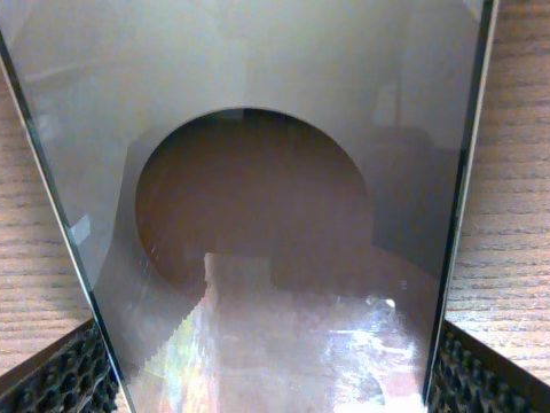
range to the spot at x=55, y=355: 73 mm
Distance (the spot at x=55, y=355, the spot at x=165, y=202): 37 mm
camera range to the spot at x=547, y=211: 77 mm
